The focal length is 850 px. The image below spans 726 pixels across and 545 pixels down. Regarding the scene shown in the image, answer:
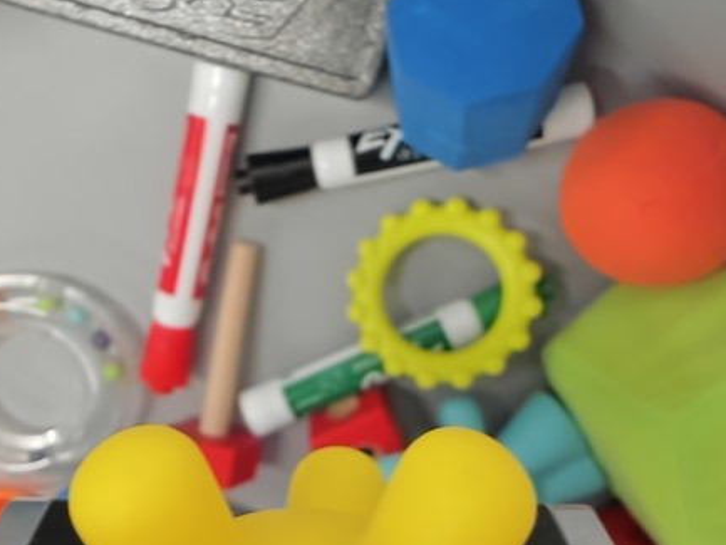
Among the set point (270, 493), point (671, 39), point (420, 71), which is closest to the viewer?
point (420, 71)

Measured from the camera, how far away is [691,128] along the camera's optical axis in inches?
10.38

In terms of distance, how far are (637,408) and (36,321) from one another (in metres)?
0.21

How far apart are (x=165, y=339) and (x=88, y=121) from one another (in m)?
0.08

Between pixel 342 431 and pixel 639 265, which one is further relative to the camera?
pixel 342 431

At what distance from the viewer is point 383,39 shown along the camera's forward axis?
0.27 m

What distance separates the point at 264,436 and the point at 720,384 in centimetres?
16.4

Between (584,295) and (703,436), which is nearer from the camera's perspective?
(703,436)

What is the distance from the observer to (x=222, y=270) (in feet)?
1.03

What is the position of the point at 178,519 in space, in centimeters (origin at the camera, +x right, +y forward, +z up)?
(-1.9, 8.8, -2.6)

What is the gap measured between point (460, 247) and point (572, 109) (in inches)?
2.43

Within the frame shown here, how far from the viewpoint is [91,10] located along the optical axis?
0.26 meters

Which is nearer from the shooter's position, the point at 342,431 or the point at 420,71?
the point at 420,71

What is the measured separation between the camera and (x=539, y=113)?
260 millimetres

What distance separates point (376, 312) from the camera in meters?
0.31

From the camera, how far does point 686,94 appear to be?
0.29 m

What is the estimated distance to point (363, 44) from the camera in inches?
10.70

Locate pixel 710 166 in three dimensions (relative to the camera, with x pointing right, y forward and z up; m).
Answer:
(0.102, 0.262, 0.031)

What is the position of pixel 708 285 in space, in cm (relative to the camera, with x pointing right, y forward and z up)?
(11.2, 28.6, -0.5)

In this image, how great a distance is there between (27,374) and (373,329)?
0.13 meters

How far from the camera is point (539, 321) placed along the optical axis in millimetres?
325

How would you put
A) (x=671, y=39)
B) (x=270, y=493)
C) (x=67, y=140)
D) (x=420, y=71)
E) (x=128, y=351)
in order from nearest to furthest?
(x=420, y=71) < (x=671, y=39) < (x=67, y=140) < (x=128, y=351) < (x=270, y=493)

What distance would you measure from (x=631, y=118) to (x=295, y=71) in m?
0.10
